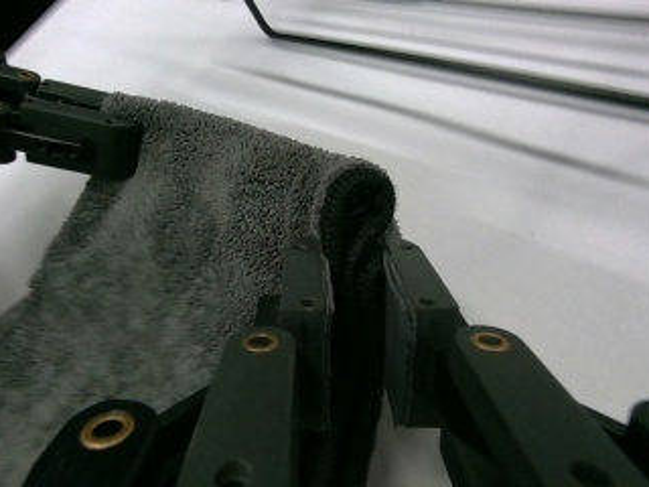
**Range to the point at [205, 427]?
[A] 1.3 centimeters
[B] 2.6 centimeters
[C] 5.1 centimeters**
[C]

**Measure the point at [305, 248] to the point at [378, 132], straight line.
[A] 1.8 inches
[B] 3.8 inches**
[B]

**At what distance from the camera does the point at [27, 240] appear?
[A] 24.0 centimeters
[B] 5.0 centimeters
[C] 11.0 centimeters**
[A]

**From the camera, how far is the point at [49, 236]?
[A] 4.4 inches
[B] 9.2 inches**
[B]

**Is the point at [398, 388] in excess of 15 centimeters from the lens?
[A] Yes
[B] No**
[B]

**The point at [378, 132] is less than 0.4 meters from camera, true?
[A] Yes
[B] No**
[A]

